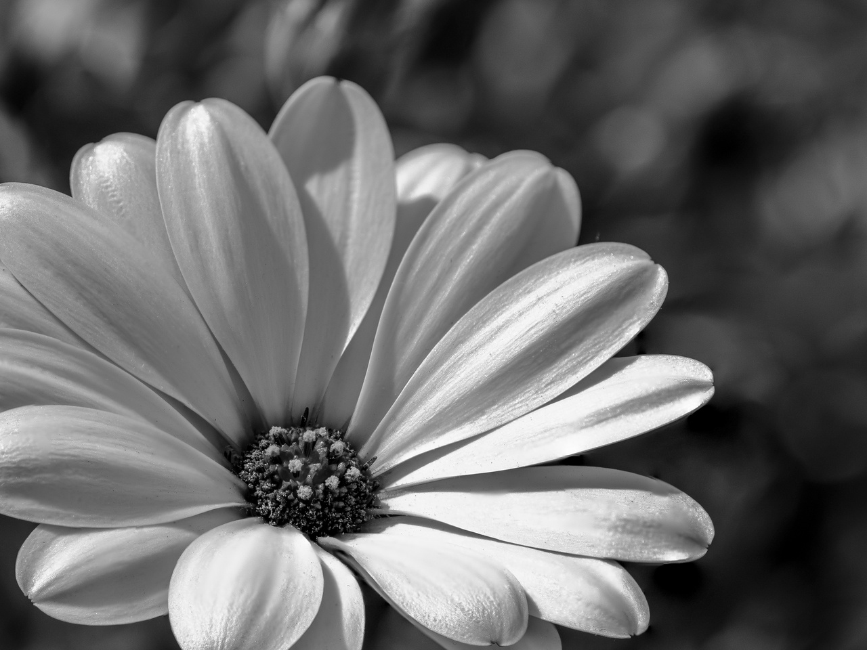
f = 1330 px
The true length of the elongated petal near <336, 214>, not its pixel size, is 2.5 centimeters.
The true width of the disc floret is 1.1 centimeters.
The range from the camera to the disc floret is 10.6 centimeters.
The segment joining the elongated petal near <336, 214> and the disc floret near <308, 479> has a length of 2.1 centimeters.
